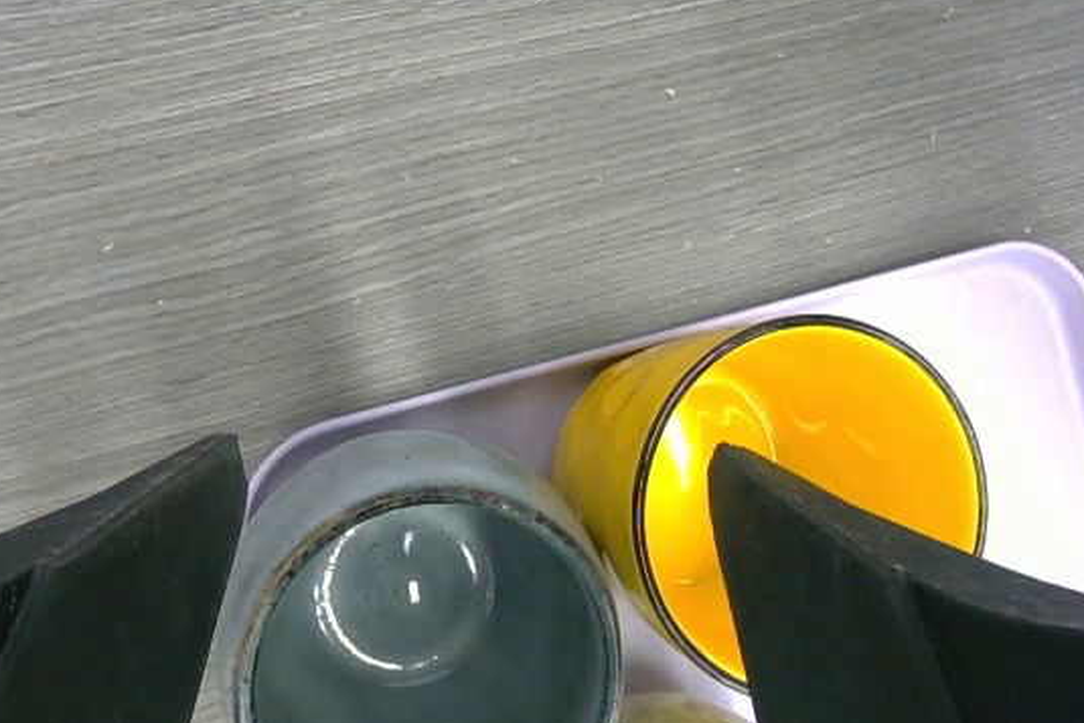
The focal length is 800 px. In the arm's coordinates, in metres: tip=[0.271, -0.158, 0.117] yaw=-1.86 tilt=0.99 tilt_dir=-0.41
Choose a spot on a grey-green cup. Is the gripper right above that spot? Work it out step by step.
Grey-green cup: at (420, 640)
Spot straight below the gripper: (455, 453)
Error right in the picture ≈ 0.001 m
Error up in the picture ≈ -0.057 m
Picture right, in the arm's axes = (cos(yaw), sin(yaw)) = (cos(-1.86), sin(-1.86)) = (-0.285, -0.958)
Picture up, in the arm's axes = (-sin(yaw), cos(yaw)) = (0.958, -0.285)
Move = error right × picture right + error up × picture up = 0.001 × (-0.285, -0.958) + (-0.057) × (0.958, -0.285) = (-0.055, 0.015) m
Target = tip + move = (0.271, -0.158) + (-0.055, 0.015) = (0.216, -0.143) m
Distance to move = √((-0.055)² + 0.015²) = 0.057 m
Lined up (within 0.02 m)? 0.057 ≥ 0.02, so no
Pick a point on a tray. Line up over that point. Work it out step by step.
Tray: at (1001, 316)
Spot straight below the gripper: (455, 453)
Error right in the picture ≈ 0.212 m
Error up in the picture ≈ 0.049 m
Picture right, in the arm's axes = (cos(yaw), sin(yaw)) = (cos(-1.86), sin(-1.86)) = (-0.285, -0.958)
Picture up, in the arm's axes = (-sin(yaw), cos(yaw)) = (0.958, -0.285)
Move = error right × picture right + error up × picture up = 0.212 × (-0.285, -0.958) + 0.049 × (0.958, -0.285) = (-0.013, -0.217) m
Target = tip + move = (0.271, -0.158) + (-0.013, -0.217) = (0.258, -0.375) m
Distance to move = √((-0.013)² + (-0.217)²) = 0.217 m
Lined up to begin with (within 0.02 m)? 0.217 ≥ 0.02, so no
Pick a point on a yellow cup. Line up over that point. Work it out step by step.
Yellow cup: at (831, 397)
Spot straight below the gripper: (455, 453)
Error right in the picture ≈ 0.106 m
Error up in the picture ≈ 0.015 m
Picture right, in the arm's axes = (cos(yaw), sin(yaw)) = (cos(-1.86), sin(-1.86)) = (-0.285, -0.958)
Picture up, in the arm's axes = (-sin(yaw), cos(yaw)) = (0.958, -0.285)
Move = error right × picture right + error up × picture up = 0.106 × (-0.285, -0.958) + 0.015 × (0.958, -0.285) = (-0.016, -0.106) m
Target = tip + move = (0.271, -0.158) + (-0.016, -0.106) = (0.255, -0.264) m
Distance to move = √((-0.016)² + (-0.106)²) = 0.107 m
Lined up to begin with (within 0.02 m)? 0.107 ≥ 0.02, so no
